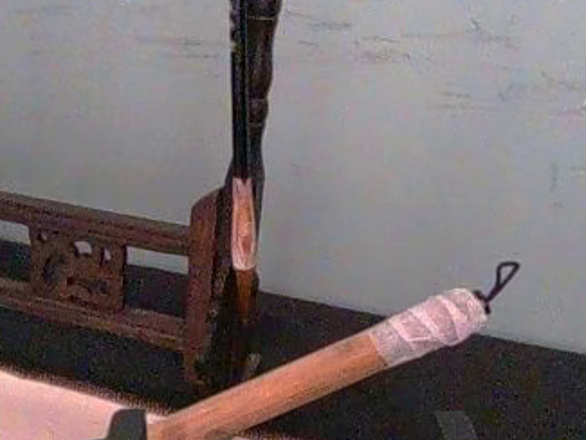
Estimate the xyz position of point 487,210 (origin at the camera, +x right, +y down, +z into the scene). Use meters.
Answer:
(0.118, -0.006, 0.439)

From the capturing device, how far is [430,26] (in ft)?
1.342

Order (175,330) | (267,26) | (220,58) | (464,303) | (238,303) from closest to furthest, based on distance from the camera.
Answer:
(464,303) < (267,26) < (238,303) < (175,330) < (220,58)

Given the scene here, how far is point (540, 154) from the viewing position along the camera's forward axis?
0.421 m

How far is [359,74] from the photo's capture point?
0.428 metres

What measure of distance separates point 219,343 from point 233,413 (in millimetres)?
73

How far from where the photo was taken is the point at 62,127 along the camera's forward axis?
486 millimetres

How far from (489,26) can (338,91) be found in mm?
94

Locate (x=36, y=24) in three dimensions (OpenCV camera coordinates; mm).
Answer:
(-171, -131, 463)

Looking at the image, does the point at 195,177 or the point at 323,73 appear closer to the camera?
the point at 323,73

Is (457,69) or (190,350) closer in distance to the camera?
(190,350)

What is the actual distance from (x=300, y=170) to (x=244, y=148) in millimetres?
185

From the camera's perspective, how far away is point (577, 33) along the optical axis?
1.290ft

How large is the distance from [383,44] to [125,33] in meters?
0.165

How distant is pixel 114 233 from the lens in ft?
1.026

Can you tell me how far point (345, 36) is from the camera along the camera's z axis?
1.384ft

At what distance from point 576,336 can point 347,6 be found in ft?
0.815

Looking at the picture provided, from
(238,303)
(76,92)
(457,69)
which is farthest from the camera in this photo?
(76,92)

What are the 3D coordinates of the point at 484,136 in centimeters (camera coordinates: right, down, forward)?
(11.2, -5.0, 42.4)

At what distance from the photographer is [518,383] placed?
40.9cm

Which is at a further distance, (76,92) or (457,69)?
(76,92)

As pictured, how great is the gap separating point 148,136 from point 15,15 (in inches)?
4.77

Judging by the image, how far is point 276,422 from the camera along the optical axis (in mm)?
358
